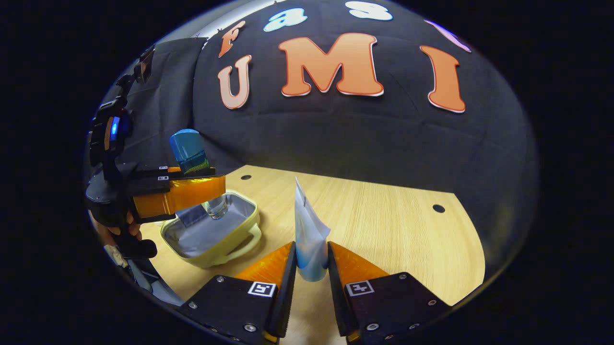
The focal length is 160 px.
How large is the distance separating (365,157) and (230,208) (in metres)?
0.54

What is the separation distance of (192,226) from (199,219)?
0.04 m

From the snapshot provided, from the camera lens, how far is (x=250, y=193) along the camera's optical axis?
589mm

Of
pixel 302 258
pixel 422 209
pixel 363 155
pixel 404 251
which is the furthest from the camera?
pixel 363 155

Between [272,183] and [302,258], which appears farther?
[272,183]

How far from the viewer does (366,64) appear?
0.35 meters

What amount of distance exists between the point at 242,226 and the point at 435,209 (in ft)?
2.04

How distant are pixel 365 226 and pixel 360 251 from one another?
99 mm

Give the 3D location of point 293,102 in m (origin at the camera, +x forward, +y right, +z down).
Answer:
(0.529, -0.065, -0.323)

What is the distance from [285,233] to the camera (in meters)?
0.40

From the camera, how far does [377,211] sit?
0.45 metres

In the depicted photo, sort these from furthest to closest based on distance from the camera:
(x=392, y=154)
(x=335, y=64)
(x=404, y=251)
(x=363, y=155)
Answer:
1. (x=363, y=155)
2. (x=392, y=154)
3. (x=335, y=64)
4. (x=404, y=251)

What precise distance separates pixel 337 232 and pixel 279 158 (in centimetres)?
47.8

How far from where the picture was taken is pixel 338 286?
0.07 metres

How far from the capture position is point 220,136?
31.17 inches

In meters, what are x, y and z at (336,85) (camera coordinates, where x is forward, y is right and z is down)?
(0.432, 0.087, -0.350)

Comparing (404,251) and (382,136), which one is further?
(382,136)

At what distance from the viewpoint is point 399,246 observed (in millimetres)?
311

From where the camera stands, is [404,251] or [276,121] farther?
[276,121]

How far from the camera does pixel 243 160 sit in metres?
0.83

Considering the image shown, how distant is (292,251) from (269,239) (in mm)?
290

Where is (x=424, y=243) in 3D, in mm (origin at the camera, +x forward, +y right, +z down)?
(295, 310, 207)

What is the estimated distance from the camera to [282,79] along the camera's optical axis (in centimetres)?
48.5
